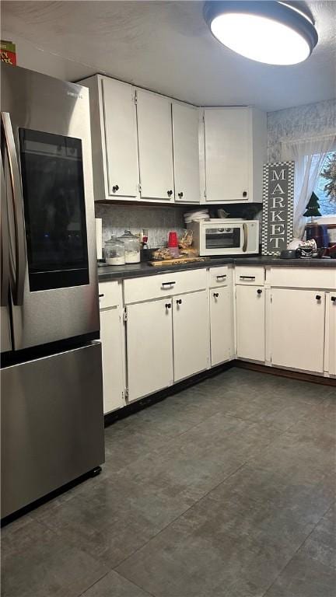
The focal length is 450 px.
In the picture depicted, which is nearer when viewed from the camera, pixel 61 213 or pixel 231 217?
pixel 61 213

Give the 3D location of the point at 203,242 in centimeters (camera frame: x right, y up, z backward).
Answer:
(30, 48, -381)

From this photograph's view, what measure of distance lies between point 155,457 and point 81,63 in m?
2.36

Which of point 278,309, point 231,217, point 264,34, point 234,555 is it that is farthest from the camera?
point 231,217

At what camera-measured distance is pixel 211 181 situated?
382 centimetres

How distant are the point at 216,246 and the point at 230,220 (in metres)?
0.26

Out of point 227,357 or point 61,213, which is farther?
point 227,357

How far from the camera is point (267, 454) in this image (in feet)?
7.67

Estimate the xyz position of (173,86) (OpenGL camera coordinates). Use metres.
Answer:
(0.04, 1.52, -3.19)

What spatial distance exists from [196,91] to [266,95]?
23.6 inches

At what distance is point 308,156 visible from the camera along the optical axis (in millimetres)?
3920

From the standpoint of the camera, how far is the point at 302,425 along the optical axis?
2.67 m

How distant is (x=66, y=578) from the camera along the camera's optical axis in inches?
59.4

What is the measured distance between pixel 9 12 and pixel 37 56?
51 centimetres

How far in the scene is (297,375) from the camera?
138 inches

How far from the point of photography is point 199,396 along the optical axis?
3.21 m

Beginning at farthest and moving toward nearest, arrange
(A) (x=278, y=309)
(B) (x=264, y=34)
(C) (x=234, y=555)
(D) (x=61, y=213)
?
(A) (x=278, y=309) > (B) (x=264, y=34) > (D) (x=61, y=213) > (C) (x=234, y=555)

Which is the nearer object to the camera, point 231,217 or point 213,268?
point 213,268

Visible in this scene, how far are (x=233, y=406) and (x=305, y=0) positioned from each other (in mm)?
2315

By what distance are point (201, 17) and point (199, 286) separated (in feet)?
5.76

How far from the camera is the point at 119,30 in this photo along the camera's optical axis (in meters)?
2.29

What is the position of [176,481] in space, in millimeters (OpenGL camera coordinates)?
(42, -865, -2105)

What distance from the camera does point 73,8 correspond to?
2.05 metres
